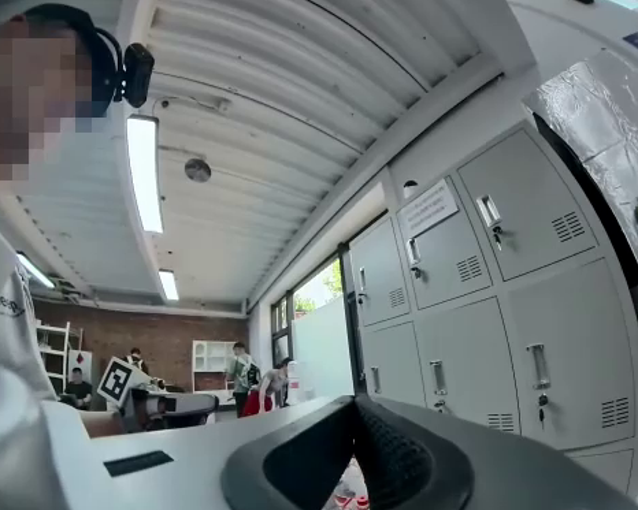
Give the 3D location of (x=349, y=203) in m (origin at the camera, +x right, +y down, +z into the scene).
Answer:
(0.285, -0.504, 1.984)

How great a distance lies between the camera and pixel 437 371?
0.50m

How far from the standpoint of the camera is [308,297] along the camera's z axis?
3164 millimetres

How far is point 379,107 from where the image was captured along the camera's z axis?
139.5 cm

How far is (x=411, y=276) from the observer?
2.246 ft

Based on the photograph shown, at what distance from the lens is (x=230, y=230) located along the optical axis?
2.61 meters

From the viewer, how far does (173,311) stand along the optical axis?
4.14 metres

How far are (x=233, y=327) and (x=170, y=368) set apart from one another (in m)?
1.70

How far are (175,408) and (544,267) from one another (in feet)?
2.54

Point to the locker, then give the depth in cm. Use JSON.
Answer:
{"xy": [490, 305], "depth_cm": 42.1}

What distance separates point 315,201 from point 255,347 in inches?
136.68

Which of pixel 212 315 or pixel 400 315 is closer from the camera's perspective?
pixel 400 315

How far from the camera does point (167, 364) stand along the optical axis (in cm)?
368.6

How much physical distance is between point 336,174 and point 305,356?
2446mm

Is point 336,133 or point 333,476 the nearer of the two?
point 333,476

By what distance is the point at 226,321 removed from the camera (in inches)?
182.42

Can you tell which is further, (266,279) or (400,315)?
(266,279)

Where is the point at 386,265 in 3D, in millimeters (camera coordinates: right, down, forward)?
(272, 40, 806)
